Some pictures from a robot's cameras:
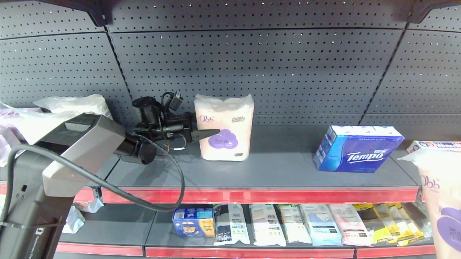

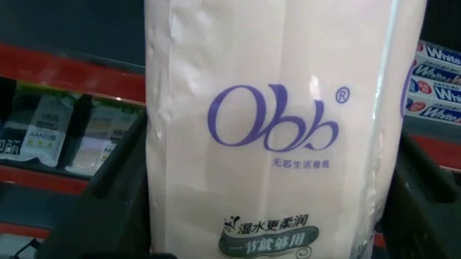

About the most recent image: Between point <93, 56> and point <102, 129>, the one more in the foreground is point <93, 56>.
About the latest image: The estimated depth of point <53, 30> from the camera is 38.1 centimeters.
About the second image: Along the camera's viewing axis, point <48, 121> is 72.5 centimeters out.
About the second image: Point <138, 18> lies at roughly 41.9 centimeters from the camera.
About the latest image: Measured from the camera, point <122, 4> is 42.6 centimeters away.
